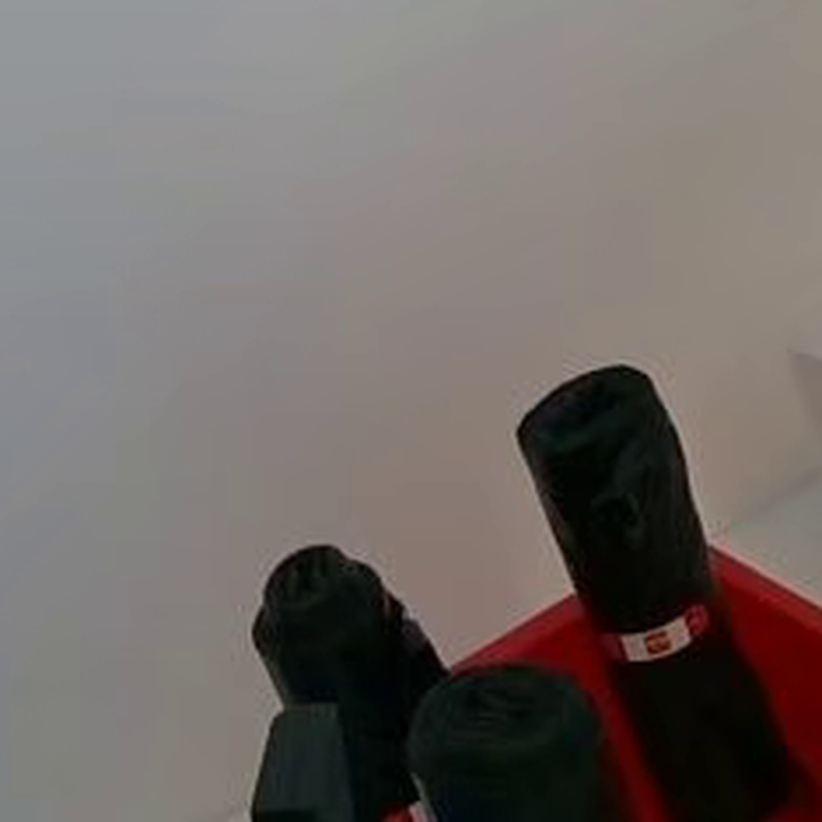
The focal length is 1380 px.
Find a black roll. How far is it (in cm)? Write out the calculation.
Location: (599, 438)
Edges: (598, 630), (715, 584)
Apparent span = √((715 − 598)² + (630 − 584)²) = 126 px
Actual span ≈ 3.9 cm
Depth = focal length × actual span / apparent span = 1380 × 3.9 / 126 = 42.7 cm
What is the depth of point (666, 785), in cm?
43.8
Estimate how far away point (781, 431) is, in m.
0.644
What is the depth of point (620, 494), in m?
0.390
